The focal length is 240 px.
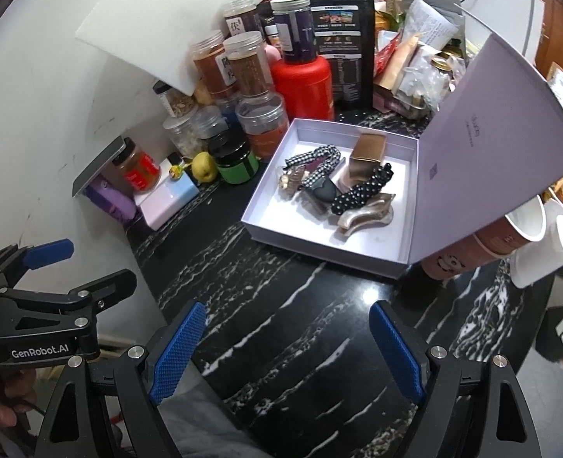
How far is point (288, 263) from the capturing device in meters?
0.341

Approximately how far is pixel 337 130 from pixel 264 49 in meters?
0.188

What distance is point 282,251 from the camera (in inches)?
13.84

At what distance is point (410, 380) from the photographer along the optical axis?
0.060m

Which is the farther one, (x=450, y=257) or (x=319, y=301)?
(x=319, y=301)

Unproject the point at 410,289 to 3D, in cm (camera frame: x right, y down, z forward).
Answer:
(17.5, 8.2, 28.4)

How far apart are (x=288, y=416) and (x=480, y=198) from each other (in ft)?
1.062

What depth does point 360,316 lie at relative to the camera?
285 millimetres

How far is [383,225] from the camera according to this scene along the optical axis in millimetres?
332

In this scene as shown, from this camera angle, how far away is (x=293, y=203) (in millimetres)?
379

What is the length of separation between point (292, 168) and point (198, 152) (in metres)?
0.219

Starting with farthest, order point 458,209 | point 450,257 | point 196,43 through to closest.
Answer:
point 196,43, point 450,257, point 458,209

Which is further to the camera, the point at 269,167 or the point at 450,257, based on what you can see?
the point at 269,167

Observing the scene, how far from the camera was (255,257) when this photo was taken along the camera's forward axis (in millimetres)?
356

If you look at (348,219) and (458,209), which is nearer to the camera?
(458,209)

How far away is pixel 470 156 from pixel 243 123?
1.085ft

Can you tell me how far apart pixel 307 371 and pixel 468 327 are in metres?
0.233

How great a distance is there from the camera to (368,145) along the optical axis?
0.333 meters

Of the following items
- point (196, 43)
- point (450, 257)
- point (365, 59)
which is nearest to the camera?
point (450, 257)

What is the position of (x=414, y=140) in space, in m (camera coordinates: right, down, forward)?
(0.216, -0.147, 0.330)

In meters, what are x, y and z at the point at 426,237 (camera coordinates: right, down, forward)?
(0.154, 0.008, 0.220)

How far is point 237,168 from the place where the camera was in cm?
39.3

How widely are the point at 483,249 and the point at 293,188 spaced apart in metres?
0.277
